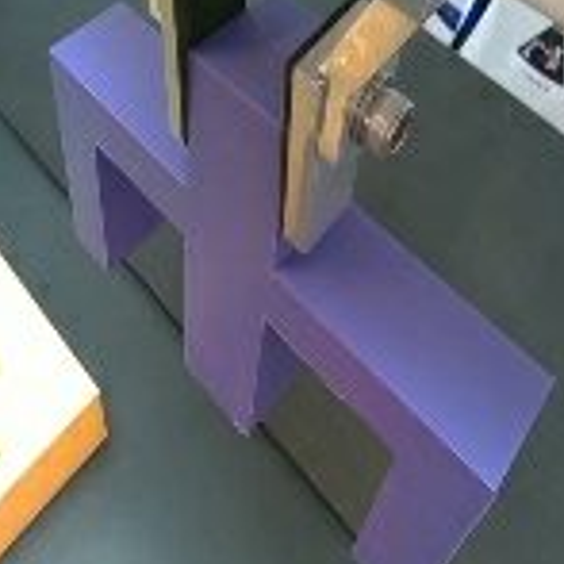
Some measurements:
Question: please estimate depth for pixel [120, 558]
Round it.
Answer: The depth is 36 centimetres.

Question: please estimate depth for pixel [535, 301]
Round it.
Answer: The depth is 33 centimetres.

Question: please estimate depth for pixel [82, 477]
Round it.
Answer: The depth is 37 centimetres.

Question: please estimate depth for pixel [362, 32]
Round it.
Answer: The depth is 11 centimetres.

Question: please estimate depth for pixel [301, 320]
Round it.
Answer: The depth is 15 centimetres.

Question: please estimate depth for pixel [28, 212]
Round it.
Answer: The depth is 45 centimetres.

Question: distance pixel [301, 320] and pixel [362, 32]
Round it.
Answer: ~6 centimetres

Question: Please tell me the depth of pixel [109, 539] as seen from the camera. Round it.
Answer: The depth is 36 centimetres.

